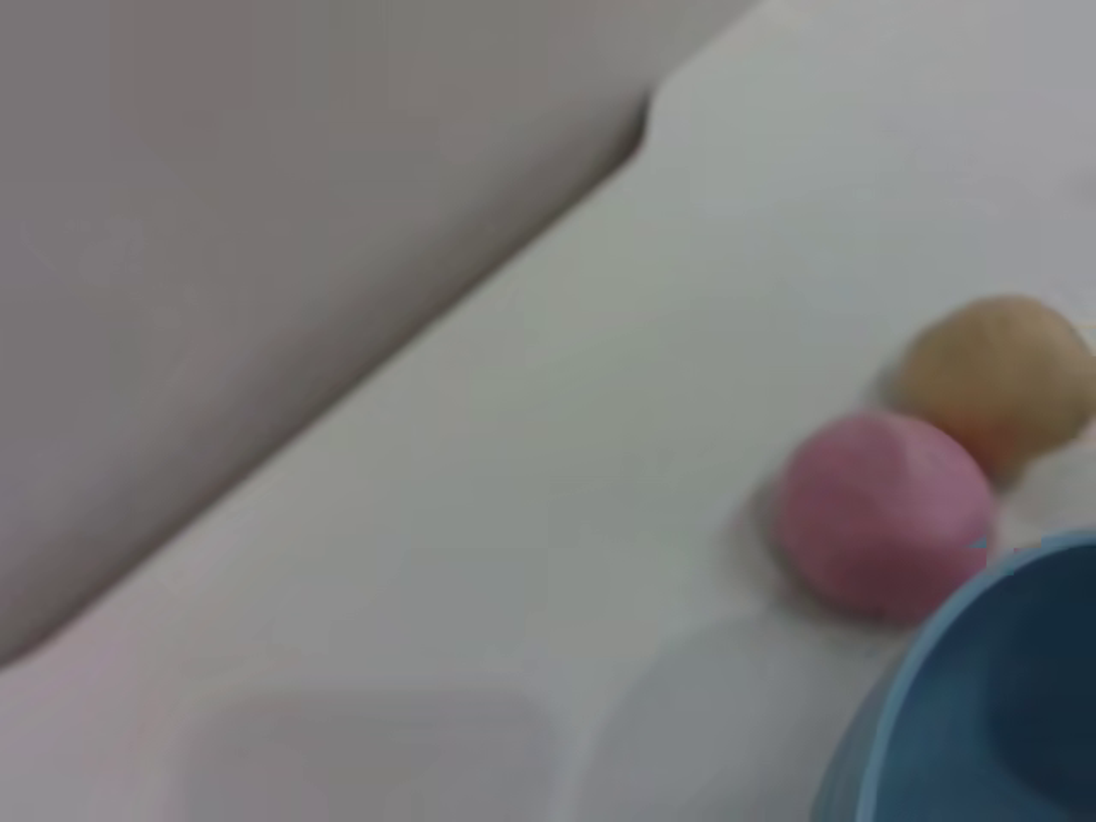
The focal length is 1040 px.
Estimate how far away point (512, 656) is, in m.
0.316
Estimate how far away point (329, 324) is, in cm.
39.7
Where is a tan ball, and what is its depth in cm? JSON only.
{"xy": [999, 375], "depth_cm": 32.4}
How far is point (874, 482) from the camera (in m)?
0.302
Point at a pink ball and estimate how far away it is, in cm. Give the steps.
Pixel: (884, 504)
Edges: (805, 580), (962, 447)
Span in the image = sqrt((962 - 805)^2 + (580 - 447)^2) = 206 px
True span ≈ 6.0 cm
Depth = focal length * true span / span in the image = 1040 * 6.0 / 206 = 30.3 cm
